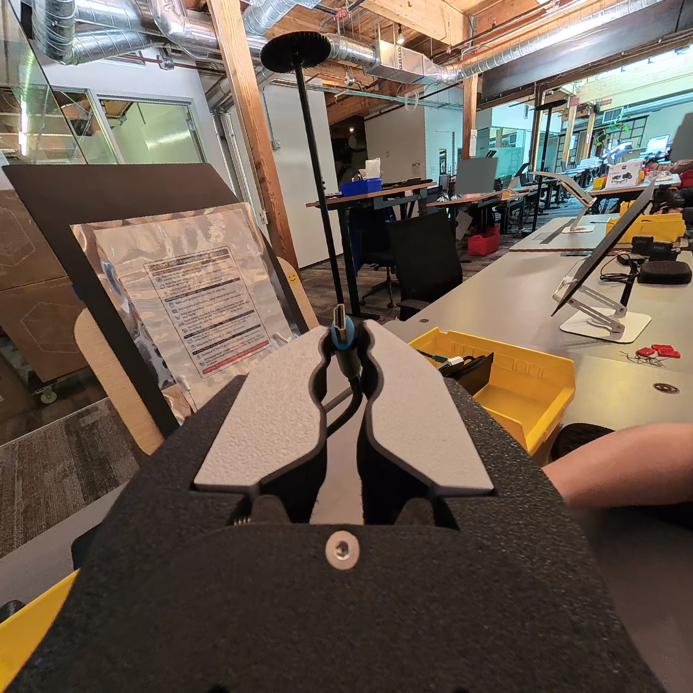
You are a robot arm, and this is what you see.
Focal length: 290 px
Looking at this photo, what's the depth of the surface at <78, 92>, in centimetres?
272.2
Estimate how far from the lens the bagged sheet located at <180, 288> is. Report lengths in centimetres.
42.5
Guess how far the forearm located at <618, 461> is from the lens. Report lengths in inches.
13.7
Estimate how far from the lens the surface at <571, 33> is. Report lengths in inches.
154.9
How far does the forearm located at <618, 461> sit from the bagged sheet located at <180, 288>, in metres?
0.615
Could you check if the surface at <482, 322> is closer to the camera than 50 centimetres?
no
